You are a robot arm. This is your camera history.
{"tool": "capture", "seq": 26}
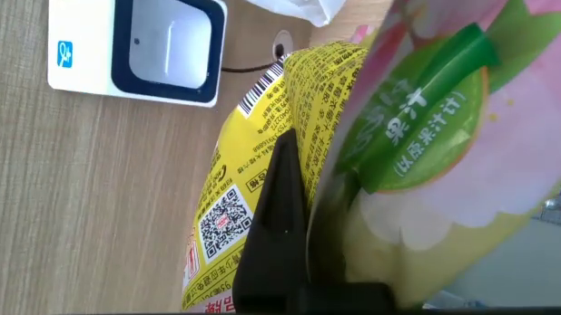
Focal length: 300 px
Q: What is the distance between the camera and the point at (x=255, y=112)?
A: ~5.3 inches
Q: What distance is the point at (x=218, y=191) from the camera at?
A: ~5.0 inches
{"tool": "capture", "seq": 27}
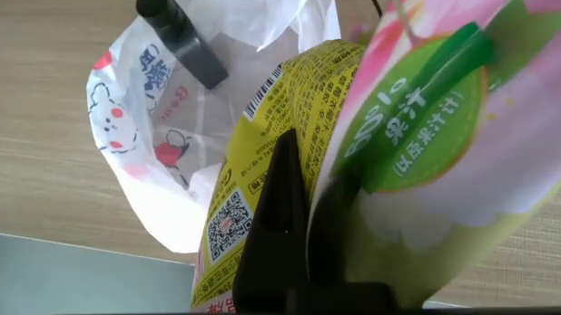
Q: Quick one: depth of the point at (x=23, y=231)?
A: ~14.3 inches
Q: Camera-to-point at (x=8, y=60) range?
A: ~15.8 inches
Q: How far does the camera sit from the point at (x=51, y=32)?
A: ~15.7 inches
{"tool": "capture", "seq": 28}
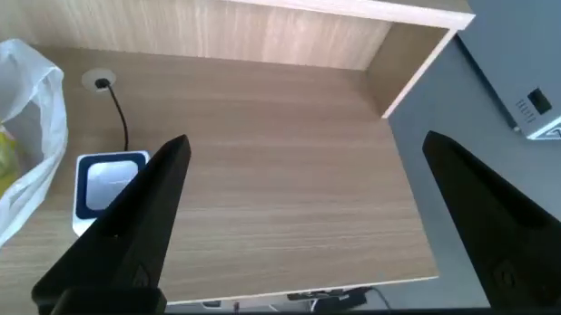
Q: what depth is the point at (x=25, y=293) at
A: ~14.0 inches
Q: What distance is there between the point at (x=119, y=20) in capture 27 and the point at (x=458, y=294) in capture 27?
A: ~20.3 inches
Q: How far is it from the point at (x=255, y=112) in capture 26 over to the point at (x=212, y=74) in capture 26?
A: ~6.8 inches
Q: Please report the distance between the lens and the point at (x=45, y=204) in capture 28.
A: ~16.0 inches
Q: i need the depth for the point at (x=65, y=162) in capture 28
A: ~17.4 inches
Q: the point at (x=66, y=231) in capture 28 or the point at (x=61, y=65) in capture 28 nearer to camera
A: The point at (x=66, y=231) in capture 28
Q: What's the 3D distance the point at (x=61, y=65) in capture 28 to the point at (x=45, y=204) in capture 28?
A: ~10.0 inches
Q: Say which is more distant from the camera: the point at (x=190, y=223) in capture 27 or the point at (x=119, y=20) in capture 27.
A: The point at (x=119, y=20) in capture 27
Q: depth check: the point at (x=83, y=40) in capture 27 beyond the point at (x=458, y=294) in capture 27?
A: Yes
